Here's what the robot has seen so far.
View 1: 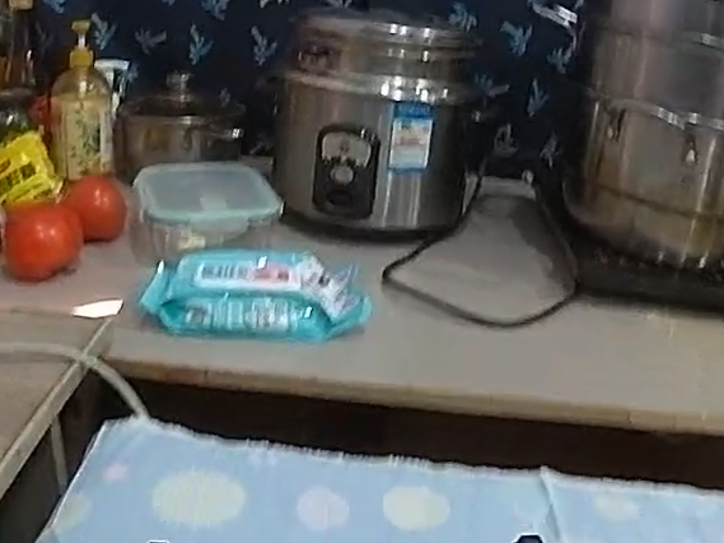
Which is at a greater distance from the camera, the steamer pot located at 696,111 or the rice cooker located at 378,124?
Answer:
The rice cooker
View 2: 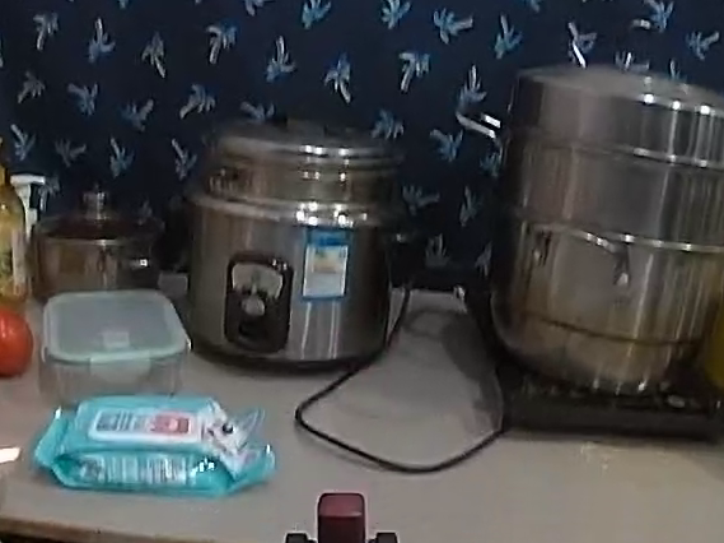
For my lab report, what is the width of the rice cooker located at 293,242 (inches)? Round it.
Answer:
9 inches
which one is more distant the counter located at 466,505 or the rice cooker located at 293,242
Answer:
The rice cooker
